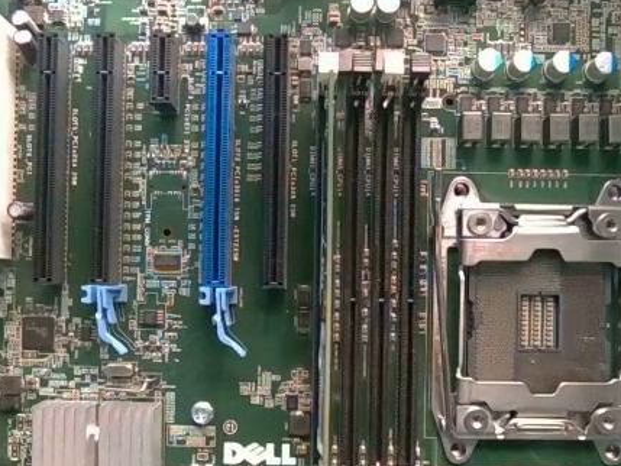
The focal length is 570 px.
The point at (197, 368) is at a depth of 0.205 m.
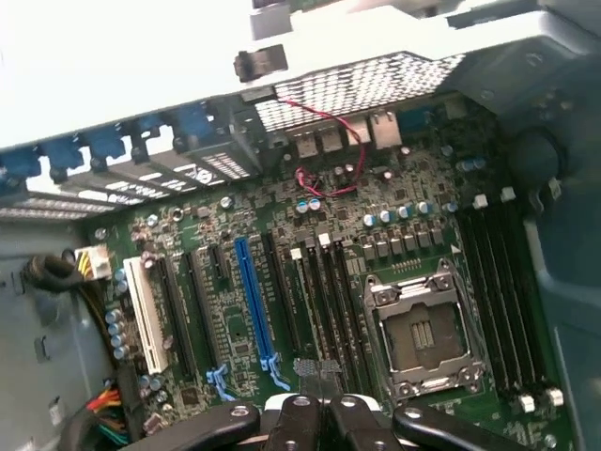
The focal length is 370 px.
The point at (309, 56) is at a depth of 0.130 m.
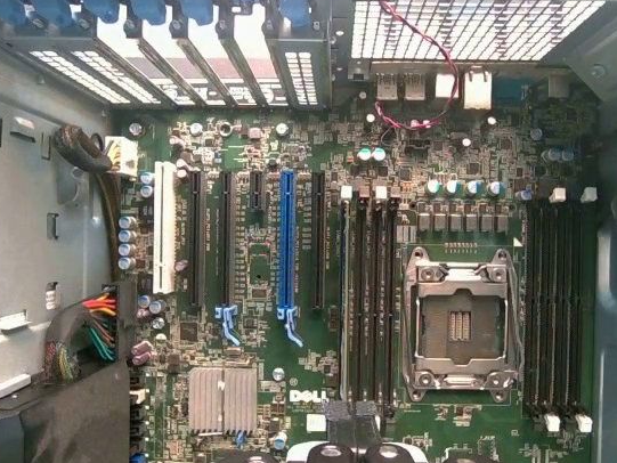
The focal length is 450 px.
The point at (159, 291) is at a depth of 0.295 m.
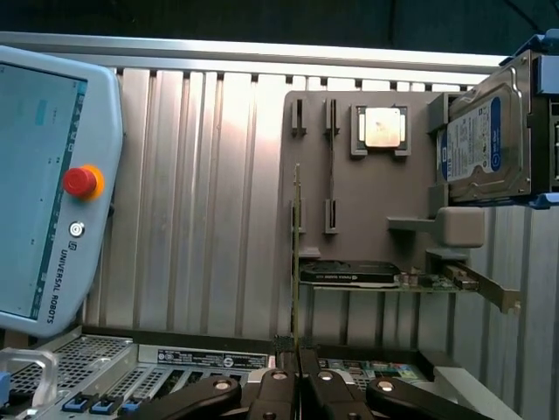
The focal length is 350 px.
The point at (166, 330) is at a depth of 0.388 m.
